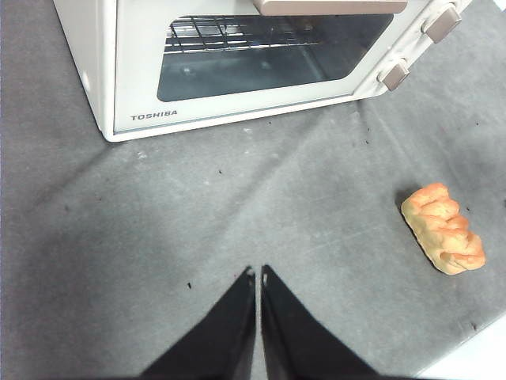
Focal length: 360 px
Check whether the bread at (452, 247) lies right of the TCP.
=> Yep.
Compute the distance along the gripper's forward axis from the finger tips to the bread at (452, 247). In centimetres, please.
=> 23.0
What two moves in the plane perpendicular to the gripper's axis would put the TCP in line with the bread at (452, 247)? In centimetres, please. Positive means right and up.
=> [21.0, -12.3]
